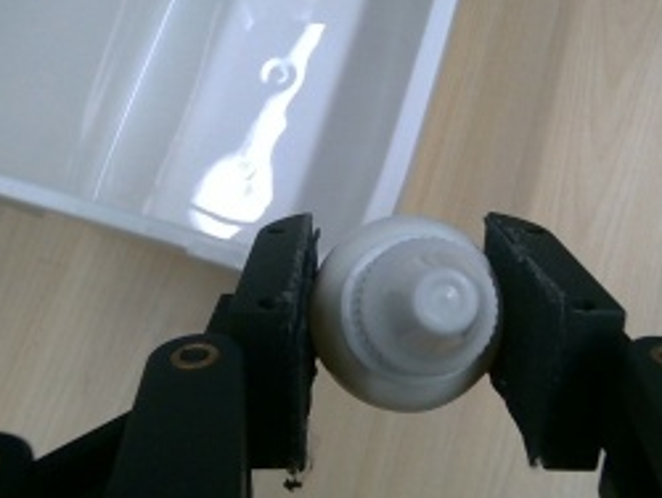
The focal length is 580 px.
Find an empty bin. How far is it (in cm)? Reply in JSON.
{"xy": [120, 51], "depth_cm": 31.8}
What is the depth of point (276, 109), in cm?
31.3
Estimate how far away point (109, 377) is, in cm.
28.4
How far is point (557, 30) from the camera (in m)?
0.315
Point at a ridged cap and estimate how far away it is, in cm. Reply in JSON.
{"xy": [411, 308], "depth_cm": 7.9}
